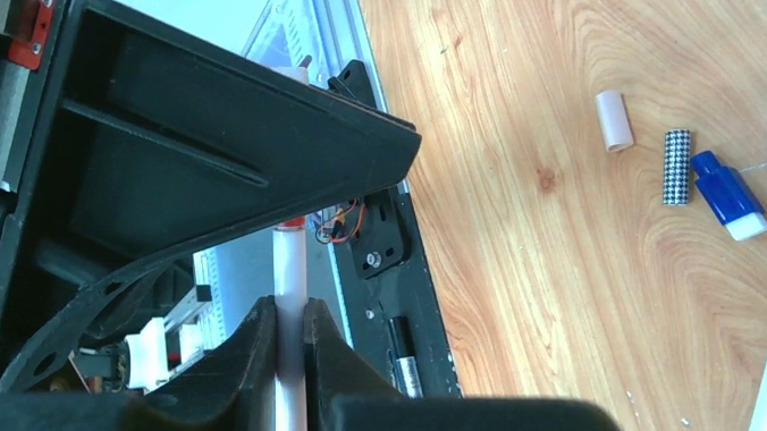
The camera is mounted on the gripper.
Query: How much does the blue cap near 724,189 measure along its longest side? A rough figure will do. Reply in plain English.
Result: Roughly 3 cm.
